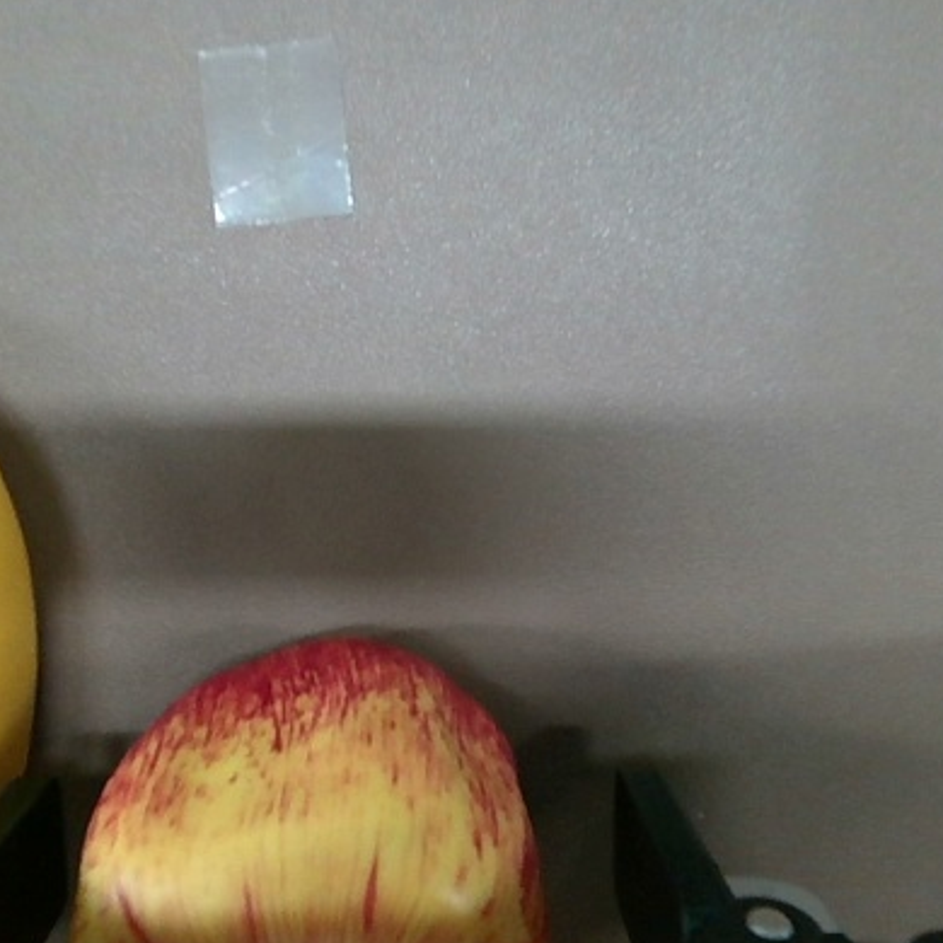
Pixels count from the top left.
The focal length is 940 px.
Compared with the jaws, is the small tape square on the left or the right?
left

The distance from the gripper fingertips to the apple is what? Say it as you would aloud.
fifty-five millimetres

